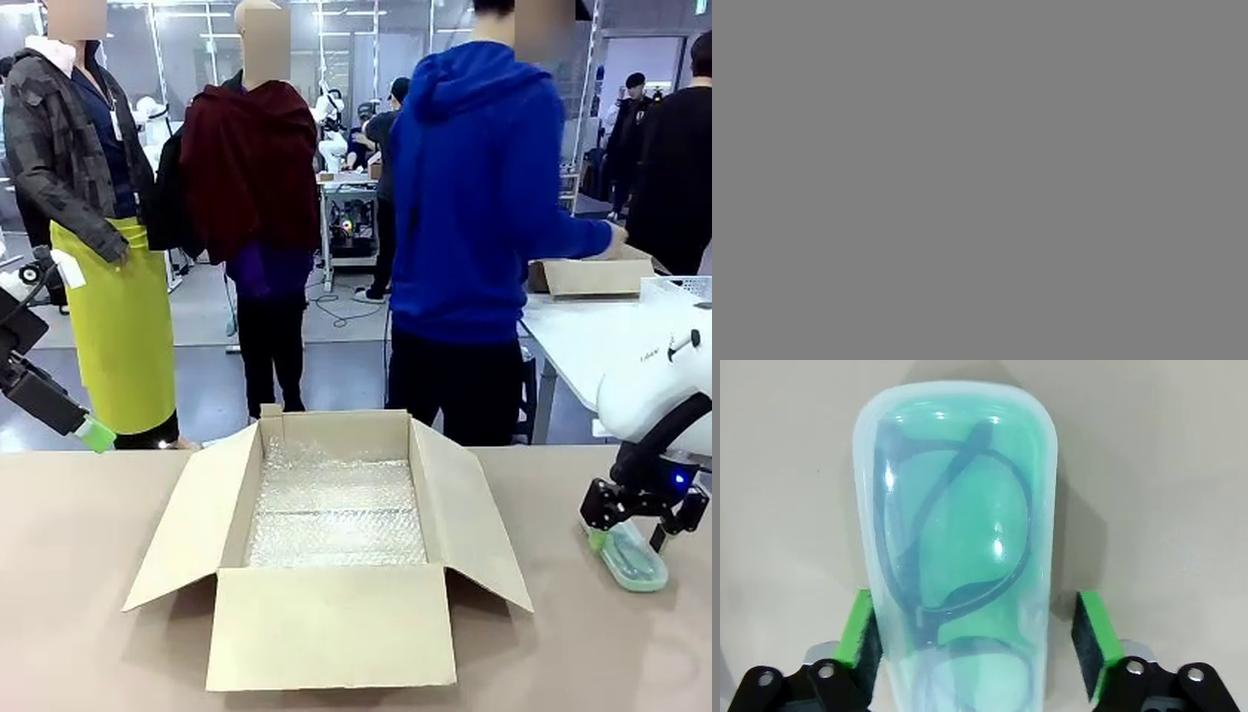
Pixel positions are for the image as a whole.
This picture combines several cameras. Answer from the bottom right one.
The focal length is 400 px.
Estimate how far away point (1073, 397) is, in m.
0.130
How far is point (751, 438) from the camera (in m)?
0.137
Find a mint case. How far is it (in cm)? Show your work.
Position in the image: (956, 550)
Edge pixels: (867, 566), (1051, 560)
Size in the image = √((1051 - 867)² + (566 - 560)²) = 184 px
Physical size ≈ 6.1 cm
Depth = focal length × physical size / size in the image = 400 × 6.1 / 184 = 13.3 cm
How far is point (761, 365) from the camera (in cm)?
12.7
